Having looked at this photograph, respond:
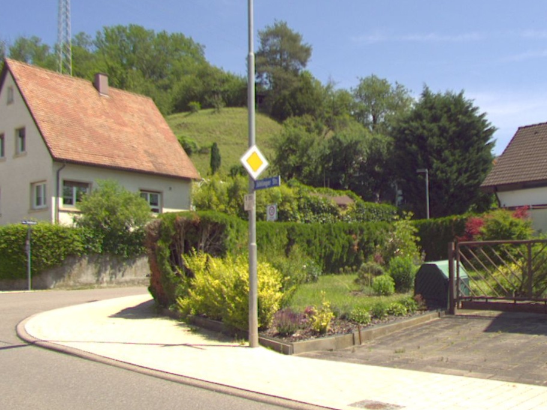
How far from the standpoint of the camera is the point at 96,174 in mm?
30780

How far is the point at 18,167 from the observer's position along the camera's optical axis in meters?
31.1

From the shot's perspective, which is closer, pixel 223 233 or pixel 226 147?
pixel 223 233

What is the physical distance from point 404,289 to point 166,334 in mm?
6209

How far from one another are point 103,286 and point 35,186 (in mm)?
6372

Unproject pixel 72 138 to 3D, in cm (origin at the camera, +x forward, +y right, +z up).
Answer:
(3068, -982, 315)

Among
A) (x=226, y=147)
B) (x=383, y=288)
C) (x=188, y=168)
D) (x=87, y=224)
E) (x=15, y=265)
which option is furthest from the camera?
(x=226, y=147)

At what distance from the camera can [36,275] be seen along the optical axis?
26.1 metres

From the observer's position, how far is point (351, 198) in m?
39.1

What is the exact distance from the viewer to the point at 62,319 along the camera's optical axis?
1429 cm

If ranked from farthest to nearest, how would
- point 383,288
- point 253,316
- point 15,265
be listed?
point 15,265
point 383,288
point 253,316

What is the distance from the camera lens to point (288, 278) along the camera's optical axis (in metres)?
10.5

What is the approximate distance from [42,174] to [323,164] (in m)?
21.7

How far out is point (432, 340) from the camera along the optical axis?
9.68m

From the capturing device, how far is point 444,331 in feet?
33.8

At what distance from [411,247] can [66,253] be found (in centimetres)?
1480

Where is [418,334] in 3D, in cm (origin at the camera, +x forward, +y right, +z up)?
(1031, 257, -221)

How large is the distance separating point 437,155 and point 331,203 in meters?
9.32

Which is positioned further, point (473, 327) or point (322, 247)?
point (322, 247)

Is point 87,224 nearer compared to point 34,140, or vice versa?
point 87,224

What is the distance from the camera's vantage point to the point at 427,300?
12504 millimetres

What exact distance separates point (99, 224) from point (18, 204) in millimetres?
5609

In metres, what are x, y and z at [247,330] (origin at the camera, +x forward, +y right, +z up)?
(10.05, -0.43, -2.06)
